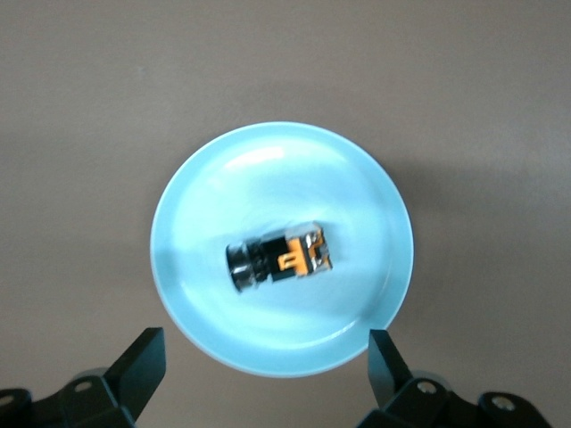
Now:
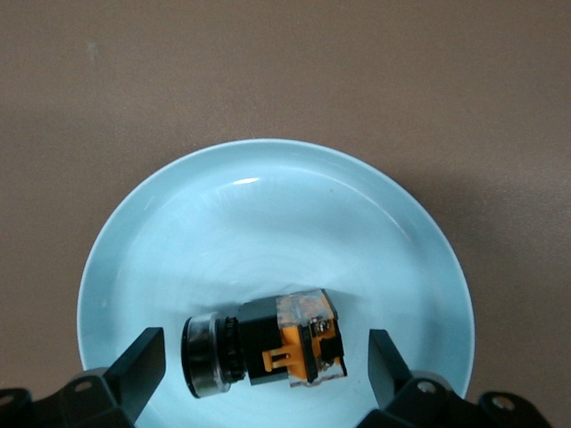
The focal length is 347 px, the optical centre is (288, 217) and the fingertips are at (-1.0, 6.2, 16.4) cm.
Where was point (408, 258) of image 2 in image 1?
[370, 199]
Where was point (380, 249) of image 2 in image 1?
[353, 194]
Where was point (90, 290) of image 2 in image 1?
[158, 231]
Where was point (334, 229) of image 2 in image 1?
[321, 182]
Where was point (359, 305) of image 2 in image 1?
[339, 229]
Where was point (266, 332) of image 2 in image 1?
[279, 246]
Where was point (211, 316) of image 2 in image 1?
[242, 242]
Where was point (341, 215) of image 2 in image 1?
[326, 173]
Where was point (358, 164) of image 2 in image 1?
[338, 139]
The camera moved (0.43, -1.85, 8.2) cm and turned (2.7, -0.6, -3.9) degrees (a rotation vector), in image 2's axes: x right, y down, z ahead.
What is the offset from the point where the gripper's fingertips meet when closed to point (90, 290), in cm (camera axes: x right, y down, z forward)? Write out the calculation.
In image 1: (158, 231)
Lens distortion: small
Without the rotation = (158, 231) rotated by (-2.7, 0.6, 3.9) degrees = (161, 239)
Disparity in x = 161 - 90 = 71 px
Pixels from centre = 161 - 288 = -127 px
Depth = (focal length · move right - pixels from centre · move ahead) / disparity = (347 · 0.43 - (-127) · 8.2) / 71 = (149.21 - (-1041.4)) / 71 = 1190.61 / 71 = 16.8 cm
Right of the camera = (x - centre x) · depth / focal length = (90 - 288) · 16.8 / 347 = -9.6 cm
Down from the camera = (y - centre y) · depth / focal length = (290 - 217) · 16.8 / 347 = 3.5 cm
Offset = (right, down, depth) - fingertips = (-9.6, 3.5, 16.8) - (-1.0, 6.2, 16.4) = (-8.6, -2.7, 0.4) cm
Is that point where the fingertips would close? no
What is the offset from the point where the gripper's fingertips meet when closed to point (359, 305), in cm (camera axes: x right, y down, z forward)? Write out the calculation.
In image 1: (339, 229)
Lens distortion: small
Without the rotation = (339, 229) rotated by (-2.7, 0.6, 3.9) degrees = (341, 249)
Disparity in y = 249 - 305 = -56 px
Pixels from centre = 249 - 217 = 32 px
Depth = (focal length · move down - pixels from centre · move ahead) / disparity = (347 · (-1.85) - 32 · 8.2) / (-56) = (-641.95 - 262.4) / (-56) = -904.35 / (-56) = 16.1 cm
Right of the camera = (x - centre x) · depth / focal length = (359 - 288) · 16.1 / 347 = 3.3 cm
Down from the camera = (y - centre y) · depth / focal length = (305 - 217) · 16.1 / 347 = 4.1 cm
Offset = (right, down, depth) - fingertips = (3.3, 4.1, 16.1) - (-1.0, 6.2, 16.4) = (4.3, -2.1, -0.3) cm
Is that point where the fingertips would close? no
